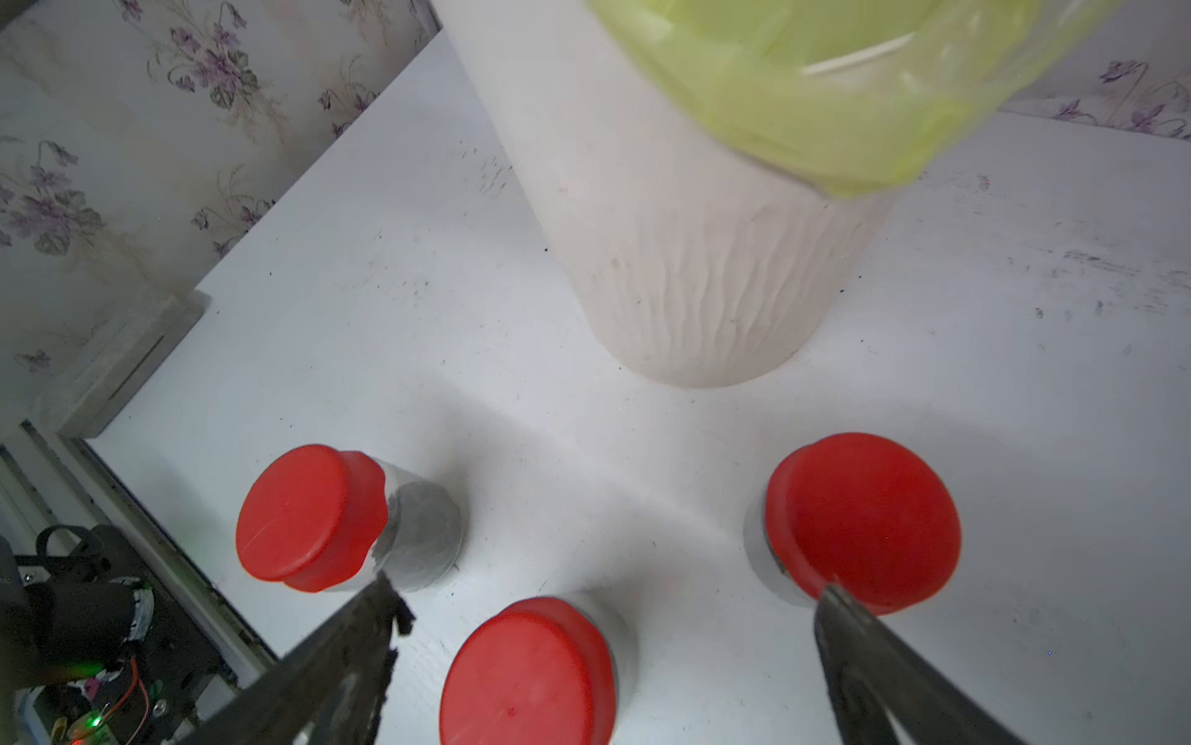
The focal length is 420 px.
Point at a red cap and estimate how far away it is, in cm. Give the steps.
Pixel: (316, 508)
Endpoints: (246, 498), (380, 534)
Apparent span = √((380 - 246)² + (534 - 498)²) = 139 px
Real span ≈ 7.2 cm
Depth = focal length × real span / apparent span = 420 × 7.2 / 139 = 21.8 cm
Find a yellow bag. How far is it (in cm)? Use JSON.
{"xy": [841, 89], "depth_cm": 10.1}
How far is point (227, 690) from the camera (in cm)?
31.0
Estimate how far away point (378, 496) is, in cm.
23.2
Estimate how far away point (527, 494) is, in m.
0.33
